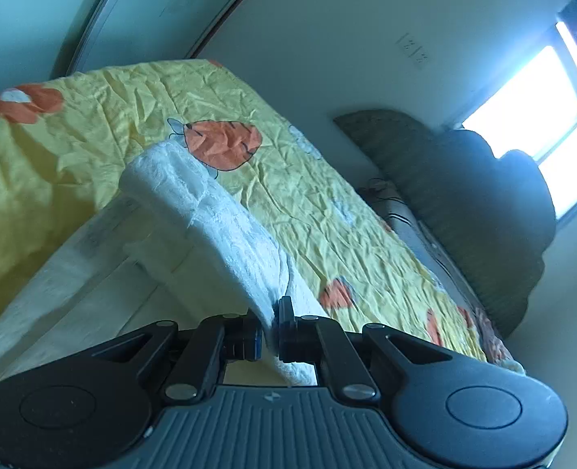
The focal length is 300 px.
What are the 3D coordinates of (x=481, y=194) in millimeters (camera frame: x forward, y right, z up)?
(1375, 1037, 210)

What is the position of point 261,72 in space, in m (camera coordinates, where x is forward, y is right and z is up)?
(1.299, -0.123, 0.777)

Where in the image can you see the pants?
[209, 220]

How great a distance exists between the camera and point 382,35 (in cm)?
111.6

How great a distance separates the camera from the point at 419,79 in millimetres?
1193

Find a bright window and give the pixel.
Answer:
[539,130]

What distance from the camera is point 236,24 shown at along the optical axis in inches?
46.48

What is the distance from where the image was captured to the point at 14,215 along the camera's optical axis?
0.463 ft

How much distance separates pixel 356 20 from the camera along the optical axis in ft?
3.60

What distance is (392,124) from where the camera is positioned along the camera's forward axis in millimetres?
1300

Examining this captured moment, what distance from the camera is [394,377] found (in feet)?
0.23

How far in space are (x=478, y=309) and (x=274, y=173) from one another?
1.52 m

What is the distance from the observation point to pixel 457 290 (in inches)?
44.42

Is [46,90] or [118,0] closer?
[46,90]

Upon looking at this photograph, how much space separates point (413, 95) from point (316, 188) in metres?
1.03

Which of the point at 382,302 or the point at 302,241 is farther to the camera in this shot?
the point at 382,302

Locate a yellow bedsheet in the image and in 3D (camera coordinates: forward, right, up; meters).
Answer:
(315,204), at (0.517, 0.046, 0.051)

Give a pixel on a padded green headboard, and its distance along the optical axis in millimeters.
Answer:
[457,204], 1433 millimeters

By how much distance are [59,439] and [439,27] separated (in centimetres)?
160.8

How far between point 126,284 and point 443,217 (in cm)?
161.9

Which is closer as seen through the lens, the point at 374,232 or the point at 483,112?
the point at 374,232
